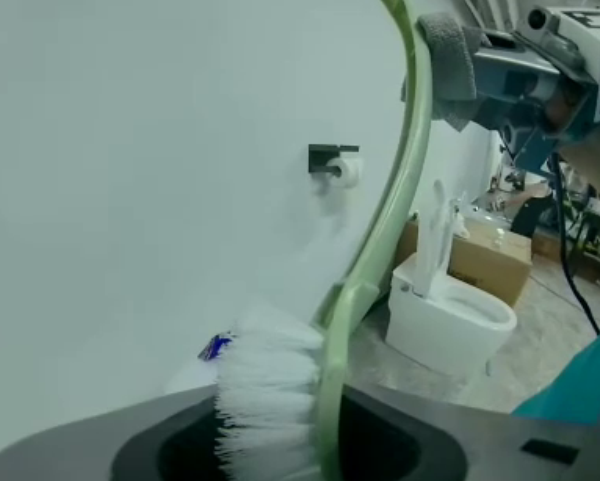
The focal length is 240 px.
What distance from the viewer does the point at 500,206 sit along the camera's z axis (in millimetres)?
3576

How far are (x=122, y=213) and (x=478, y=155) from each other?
379.4 cm

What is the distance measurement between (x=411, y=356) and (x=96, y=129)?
64.88 inches

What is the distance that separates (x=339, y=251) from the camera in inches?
43.50

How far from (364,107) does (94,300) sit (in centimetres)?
115.4

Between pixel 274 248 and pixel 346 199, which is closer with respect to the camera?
pixel 274 248

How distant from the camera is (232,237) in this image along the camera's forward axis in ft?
2.245

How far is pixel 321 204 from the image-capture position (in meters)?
0.922

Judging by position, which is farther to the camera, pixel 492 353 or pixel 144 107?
pixel 492 353

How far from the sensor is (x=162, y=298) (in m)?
0.568

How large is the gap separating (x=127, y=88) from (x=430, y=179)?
5.833 ft

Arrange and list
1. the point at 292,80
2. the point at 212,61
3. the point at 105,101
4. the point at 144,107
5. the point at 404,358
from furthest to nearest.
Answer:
the point at 404,358 → the point at 292,80 → the point at 212,61 → the point at 144,107 → the point at 105,101

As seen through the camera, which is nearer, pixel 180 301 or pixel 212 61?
pixel 212 61

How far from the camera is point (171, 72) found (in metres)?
0.444

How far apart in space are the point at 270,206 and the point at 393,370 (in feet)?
3.721

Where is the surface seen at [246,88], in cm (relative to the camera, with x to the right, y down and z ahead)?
(-13.7, -41.5, 58.4)

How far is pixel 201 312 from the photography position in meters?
0.668

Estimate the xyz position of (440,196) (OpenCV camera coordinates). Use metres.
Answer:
(0.703, -0.229, 1.103)

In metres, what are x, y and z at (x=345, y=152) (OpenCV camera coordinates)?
(0.162, -0.313, 0.824)

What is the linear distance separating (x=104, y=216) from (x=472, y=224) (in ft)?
6.225

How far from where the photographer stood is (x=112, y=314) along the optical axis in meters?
0.476

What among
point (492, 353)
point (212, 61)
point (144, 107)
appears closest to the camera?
point (144, 107)

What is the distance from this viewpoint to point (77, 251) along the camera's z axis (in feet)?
1.302
